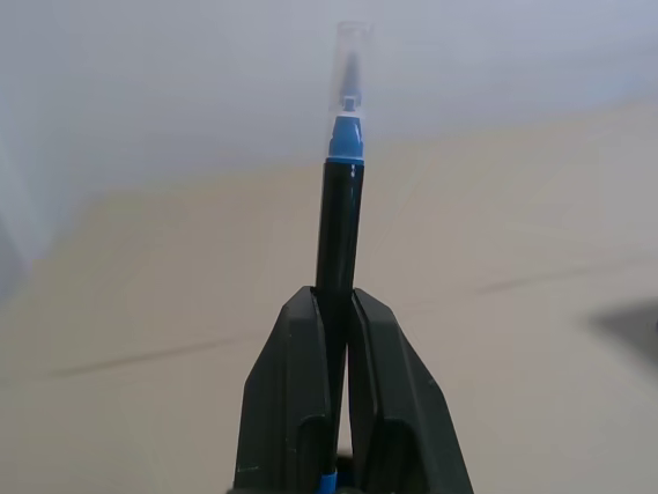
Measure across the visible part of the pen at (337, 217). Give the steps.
Actual size ≈ 1.0 cm
Endpoints: (321, 216), (358, 219)
Size in the image = √((358 - 321)² + (219 - 216)²) = 37 px
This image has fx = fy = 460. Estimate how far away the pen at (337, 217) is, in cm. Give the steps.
Depth = focal length × actual size / size in the image = 460 × 1.0 / 37 = 12.4 cm
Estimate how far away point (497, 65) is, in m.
0.88
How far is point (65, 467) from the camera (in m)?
0.34
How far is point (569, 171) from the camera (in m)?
0.65
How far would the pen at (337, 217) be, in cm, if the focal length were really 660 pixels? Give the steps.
Depth = focal length × actual size / size in the image = 660 × 1.0 / 37 = 17.8 cm
